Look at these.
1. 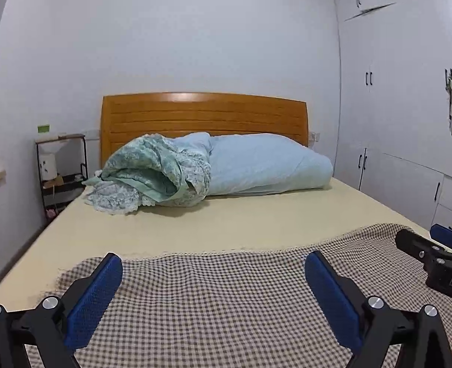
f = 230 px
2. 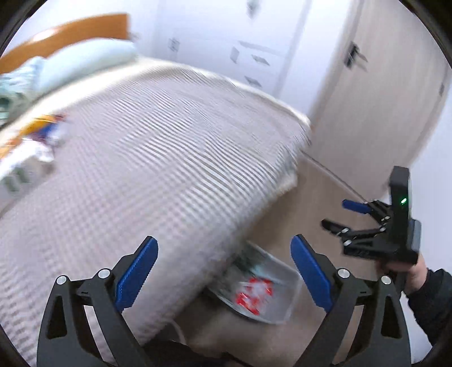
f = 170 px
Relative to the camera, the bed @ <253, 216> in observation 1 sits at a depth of 100.3 centimetres.
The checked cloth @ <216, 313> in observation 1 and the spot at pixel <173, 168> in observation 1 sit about 61.4 centimetres from each other.
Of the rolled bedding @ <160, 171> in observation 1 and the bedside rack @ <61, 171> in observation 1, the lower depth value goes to the rolled bedding.
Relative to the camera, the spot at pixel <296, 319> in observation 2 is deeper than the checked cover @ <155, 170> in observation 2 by 24.0 centimetres.
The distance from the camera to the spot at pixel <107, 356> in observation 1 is 29.2 centimetres.
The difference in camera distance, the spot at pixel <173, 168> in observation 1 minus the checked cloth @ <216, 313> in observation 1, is 46.6 centimetres.
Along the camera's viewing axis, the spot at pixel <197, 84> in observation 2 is 65.6 centimetres out.
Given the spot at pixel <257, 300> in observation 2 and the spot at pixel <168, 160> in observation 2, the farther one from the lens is the spot at pixel <257, 300> in observation 2.
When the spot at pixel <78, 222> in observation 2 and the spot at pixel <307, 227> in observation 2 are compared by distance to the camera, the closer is the spot at pixel <78, 222> in observation 2.
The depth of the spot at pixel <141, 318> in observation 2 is 15.2 centimetres.
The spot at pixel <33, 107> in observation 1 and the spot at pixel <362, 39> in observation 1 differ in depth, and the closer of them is the spot at pixel <33, 107> in observation 1.
